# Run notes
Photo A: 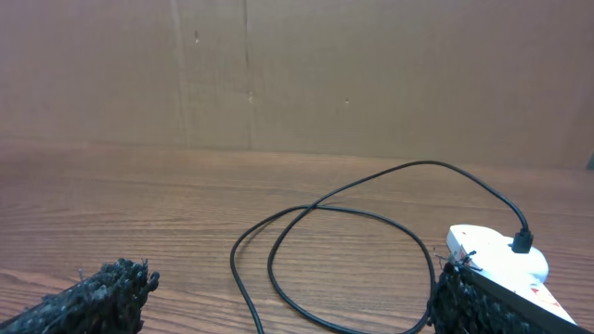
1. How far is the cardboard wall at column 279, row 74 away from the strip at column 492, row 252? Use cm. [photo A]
about 45.0 cm
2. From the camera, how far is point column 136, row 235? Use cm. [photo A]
about 39.5 cm
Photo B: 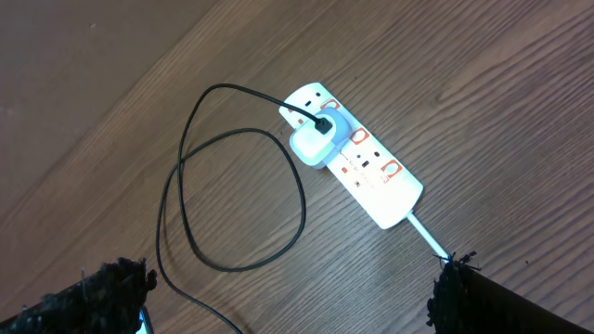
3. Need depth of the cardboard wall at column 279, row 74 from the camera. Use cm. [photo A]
about 58.4 cm
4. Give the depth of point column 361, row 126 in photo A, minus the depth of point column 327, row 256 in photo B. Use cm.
23.8 cm
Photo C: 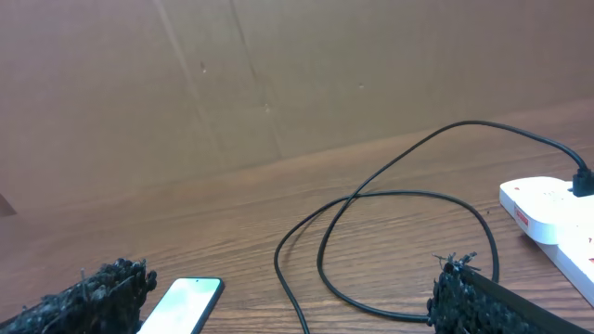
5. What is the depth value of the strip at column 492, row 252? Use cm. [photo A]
about 29.2 cm
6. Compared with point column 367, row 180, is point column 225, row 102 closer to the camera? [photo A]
no
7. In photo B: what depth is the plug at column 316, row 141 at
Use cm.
about 33.8 cm
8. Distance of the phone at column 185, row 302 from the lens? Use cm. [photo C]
about 34.7 cm
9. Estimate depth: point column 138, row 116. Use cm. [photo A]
about 65.7 cm
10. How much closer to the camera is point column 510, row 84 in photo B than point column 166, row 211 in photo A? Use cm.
10.8 cm
